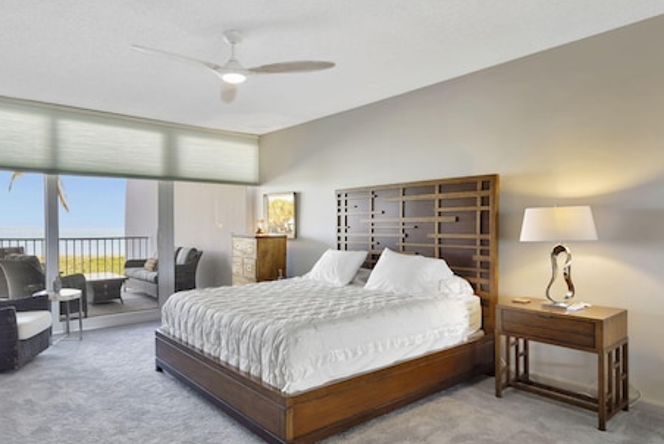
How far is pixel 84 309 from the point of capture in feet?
19.1

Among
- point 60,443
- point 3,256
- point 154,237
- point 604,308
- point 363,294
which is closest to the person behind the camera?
point 60,443

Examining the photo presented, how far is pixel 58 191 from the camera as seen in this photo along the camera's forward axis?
5492 millimetres

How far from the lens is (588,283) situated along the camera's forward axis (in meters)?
3.65

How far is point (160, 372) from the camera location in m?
4.13

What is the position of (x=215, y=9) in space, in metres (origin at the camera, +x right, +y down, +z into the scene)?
(-0.81, -1.46, 3.04)

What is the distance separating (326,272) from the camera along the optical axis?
503 centimetres

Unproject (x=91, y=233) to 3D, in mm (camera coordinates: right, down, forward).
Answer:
(-3330, 153, 6044)

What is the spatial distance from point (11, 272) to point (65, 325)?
35.4 inches

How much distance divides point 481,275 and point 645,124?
178 cm

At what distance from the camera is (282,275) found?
21.0ft

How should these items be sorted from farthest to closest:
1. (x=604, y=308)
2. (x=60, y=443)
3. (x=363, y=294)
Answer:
(x=363, y=294) > (x=604, y=308) > (x=60, y=443)

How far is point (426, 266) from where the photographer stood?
4.28m

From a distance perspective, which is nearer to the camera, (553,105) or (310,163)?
(553,105)

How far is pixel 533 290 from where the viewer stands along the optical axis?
3976mm

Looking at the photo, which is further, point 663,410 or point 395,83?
point 395,83

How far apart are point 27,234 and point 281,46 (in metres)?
4.14

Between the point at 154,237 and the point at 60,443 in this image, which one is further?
the point at 154,237

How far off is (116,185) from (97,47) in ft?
9.12

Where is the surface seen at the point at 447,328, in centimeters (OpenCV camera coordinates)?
(97, 90, 378)

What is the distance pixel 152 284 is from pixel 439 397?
452 cm

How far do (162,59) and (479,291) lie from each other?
11.9 ft

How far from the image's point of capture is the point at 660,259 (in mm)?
3292
